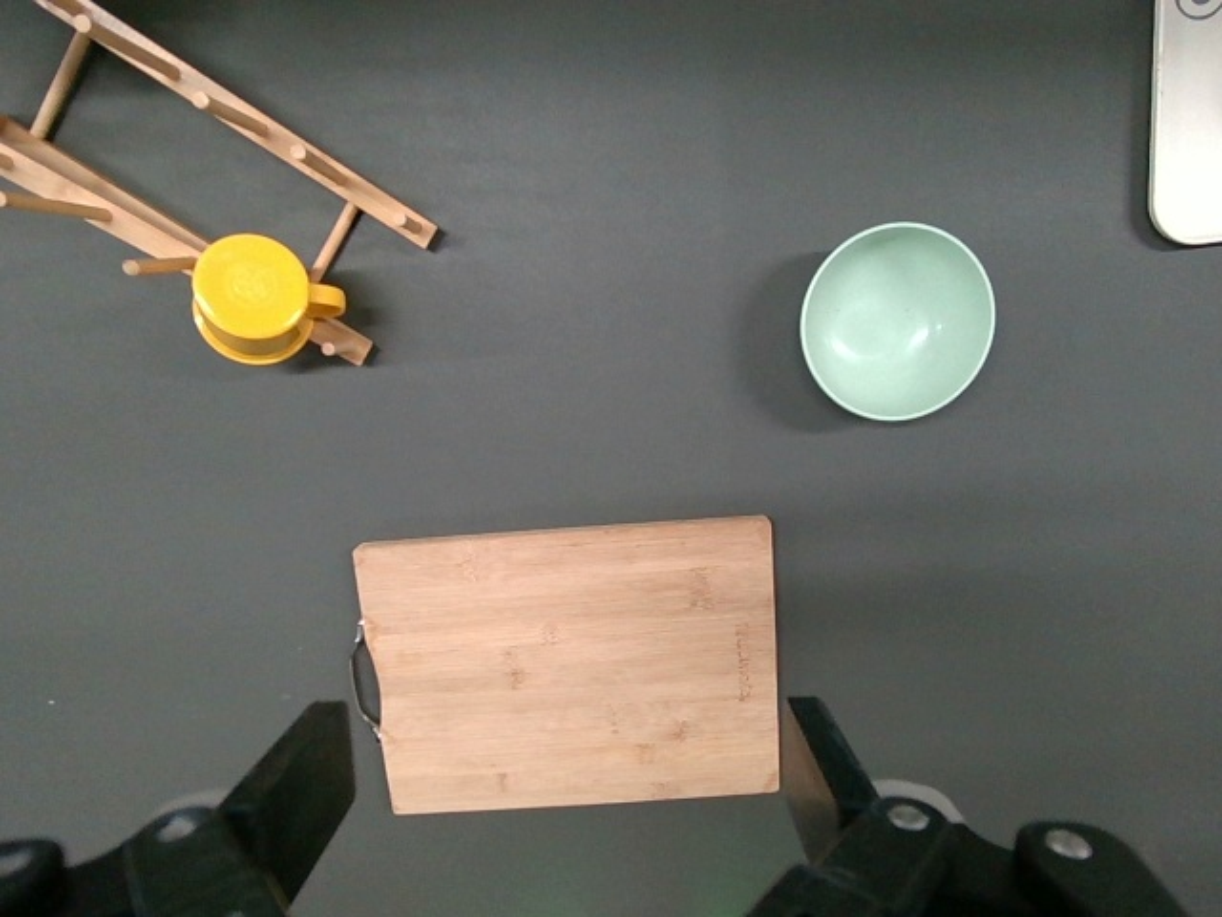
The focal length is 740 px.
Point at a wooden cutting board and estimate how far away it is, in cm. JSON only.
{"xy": [566, 667], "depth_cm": 60.1}
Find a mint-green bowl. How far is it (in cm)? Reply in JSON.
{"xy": [898, 323], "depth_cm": 55.0}
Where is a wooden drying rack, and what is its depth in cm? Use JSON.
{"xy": [65, 186], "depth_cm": 48.3}
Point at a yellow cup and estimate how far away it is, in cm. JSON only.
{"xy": [256, 304], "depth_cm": 45.8}
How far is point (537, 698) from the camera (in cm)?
60.7
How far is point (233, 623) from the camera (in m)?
0.611
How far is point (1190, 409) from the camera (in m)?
0.574
